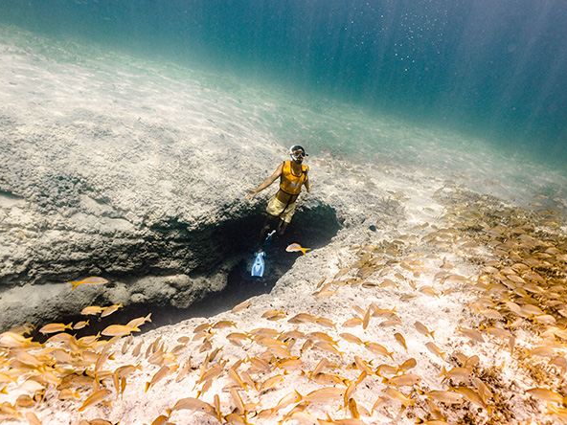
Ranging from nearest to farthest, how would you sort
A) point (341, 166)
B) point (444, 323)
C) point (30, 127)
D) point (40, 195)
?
1. point (444, 323)
2. point (40, 195)
3. point (30, 127)
4. point (341, 166)

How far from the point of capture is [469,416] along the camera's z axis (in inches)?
71.9

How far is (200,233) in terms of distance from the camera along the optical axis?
191 inches

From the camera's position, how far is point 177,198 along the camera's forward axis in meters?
4.71

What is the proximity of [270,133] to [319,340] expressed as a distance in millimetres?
9234

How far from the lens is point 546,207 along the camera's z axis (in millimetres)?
8968

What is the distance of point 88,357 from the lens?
93.7 inches

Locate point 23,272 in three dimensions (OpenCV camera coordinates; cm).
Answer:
(-361, 83, 365)

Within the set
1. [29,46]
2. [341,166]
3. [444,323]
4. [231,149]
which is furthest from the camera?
[29,46]

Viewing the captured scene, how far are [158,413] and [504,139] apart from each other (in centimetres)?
4650

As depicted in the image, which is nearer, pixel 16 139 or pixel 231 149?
pixel 16 139

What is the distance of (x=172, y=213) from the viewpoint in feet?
14.8

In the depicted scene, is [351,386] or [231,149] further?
[231,149]

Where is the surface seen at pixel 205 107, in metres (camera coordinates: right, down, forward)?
(-3.20, -4.37, 10.64)

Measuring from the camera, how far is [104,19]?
239 feet

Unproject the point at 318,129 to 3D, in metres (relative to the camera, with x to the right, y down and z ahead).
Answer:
(2.04, -4.69, 14.22)

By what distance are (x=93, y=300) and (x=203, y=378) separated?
10.6ft

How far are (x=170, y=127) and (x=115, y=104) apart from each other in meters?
2.13

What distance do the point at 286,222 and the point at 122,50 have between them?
30.1 metres

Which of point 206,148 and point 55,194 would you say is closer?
point 55,194

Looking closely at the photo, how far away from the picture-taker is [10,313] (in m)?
3.50

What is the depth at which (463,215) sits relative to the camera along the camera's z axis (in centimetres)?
576

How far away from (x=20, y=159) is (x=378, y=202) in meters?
6.97
